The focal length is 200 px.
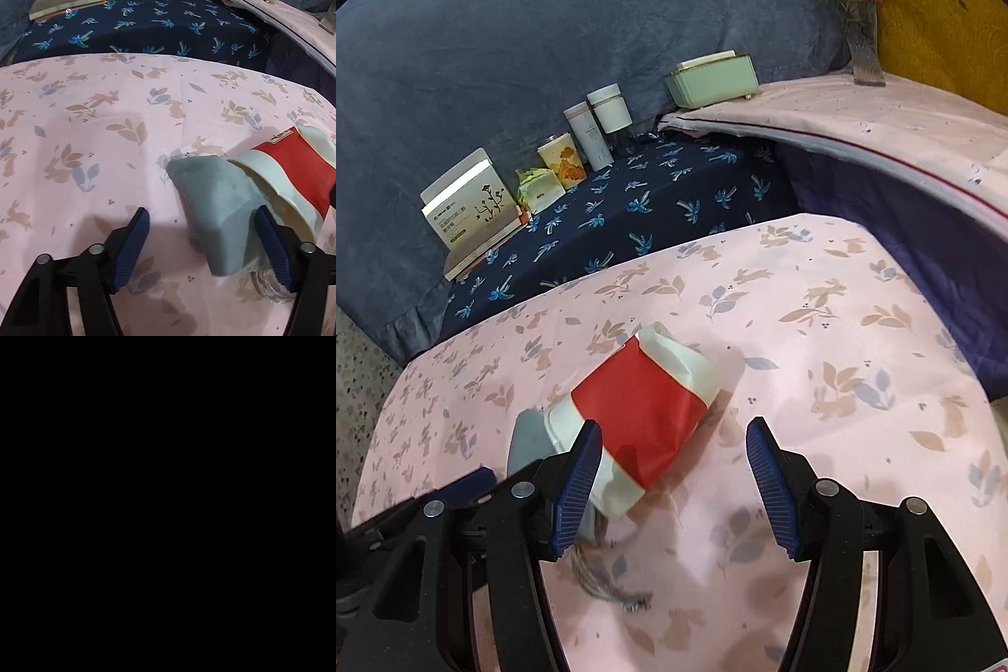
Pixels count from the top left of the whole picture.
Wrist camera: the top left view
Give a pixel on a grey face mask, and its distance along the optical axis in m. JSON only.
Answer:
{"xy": [217, 205], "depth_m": 0.115}

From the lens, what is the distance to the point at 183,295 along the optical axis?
0.359 ft

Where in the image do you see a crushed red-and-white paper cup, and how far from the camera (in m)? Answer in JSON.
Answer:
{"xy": [294, 168], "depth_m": 0.124}

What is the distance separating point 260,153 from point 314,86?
54.4 centimetres

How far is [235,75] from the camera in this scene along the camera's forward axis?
0.22 m

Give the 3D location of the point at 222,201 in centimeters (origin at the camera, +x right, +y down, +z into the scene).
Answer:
(3.2, 2.0, 11.6)

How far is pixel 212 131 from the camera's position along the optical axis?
17.3 cm

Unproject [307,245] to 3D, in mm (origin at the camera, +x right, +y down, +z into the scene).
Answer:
(59, 36, 67)

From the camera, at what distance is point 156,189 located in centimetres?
14.3

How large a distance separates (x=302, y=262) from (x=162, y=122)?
5.80 inches

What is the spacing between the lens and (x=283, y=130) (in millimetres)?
186

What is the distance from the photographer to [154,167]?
151 mm

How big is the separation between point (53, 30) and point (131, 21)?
0.18 meters

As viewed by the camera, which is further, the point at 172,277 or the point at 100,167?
the point at 100,167

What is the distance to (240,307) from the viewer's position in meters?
0.10

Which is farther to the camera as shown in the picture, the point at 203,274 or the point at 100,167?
the point at 100,167

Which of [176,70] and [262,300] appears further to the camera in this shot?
[176,70]

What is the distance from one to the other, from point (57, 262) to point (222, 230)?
0.297ft

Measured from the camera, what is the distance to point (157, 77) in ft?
0.65

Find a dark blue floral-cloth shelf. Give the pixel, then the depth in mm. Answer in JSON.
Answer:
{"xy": [152, 23], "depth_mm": 348}

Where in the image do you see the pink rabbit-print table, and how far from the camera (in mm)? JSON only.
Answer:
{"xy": [71, 153], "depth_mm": 146}
